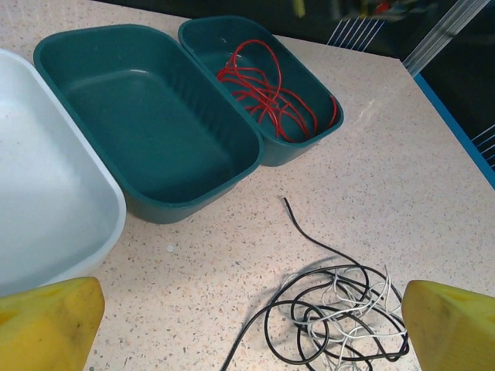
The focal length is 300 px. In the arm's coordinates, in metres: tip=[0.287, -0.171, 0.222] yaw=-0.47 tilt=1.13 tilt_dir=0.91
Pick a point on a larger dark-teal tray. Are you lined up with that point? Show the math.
Larger dark-teal tray: pixel (147, 116)
Spot straight below the gripper: (159, 358)
Gap right in the picture ≈ -0.063 m
Gap up in the picture ≈ 0.264 m
Picture right, in the arm's axes = (cos(yaw), sin(yaw)) = (cos(-0.47), sin(-0.47)) = (0.892, -0.453)
Picture up, in the arm's axes = (-sin(yaw), cos(yaw)) = (0.453, 0.892)
Move = gap right × picture right + gap up × picture up = -0.063 × (0.892, -0.453) + 0.264 × (0.453, 0.892) = (0.063, 0.264) m
Goal = tip + move = (0.287, -0.171) + (0.063, 0.264) = (0.350, 0.093) m
Length of the move = √(0.063² + 0.264²) = 0.271 m
Lined up (within 0.02 m)? 0.271 ≥ 0.02, so no
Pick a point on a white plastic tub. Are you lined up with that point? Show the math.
White plastic tub: pixel (39, 193)
Spot straight below the gripper: (159, 358)
Gap right in the picture ≈ -0.138 m
Gap up in the picture ≈ 0.131 m
Picture right, in the arm's axes = (cos(yaw), sin(yaw)) = (cos(-0.47), sin(-0.47)) = (0.892, -0.453)
Picture up, in the arm's axes = (-sin(yaw), cos(yaw)) = (0.453, 0.892)
Move = gap right × picture right + gap up × picture up = -0.138 × (0.892, -0.453) + 0.131 × (0.453, 0.892) = (-0.064, 0.179) m
Goal = tip + move = (0.287, -0.171) + (-0.064, 0.179) = (0.223, 0.008) m
Length of the move = √((-0.064)² + 0.179²) = 0.190 m
Lined up (within 0.02 m)? 0.190 ≥ 0.02, so no
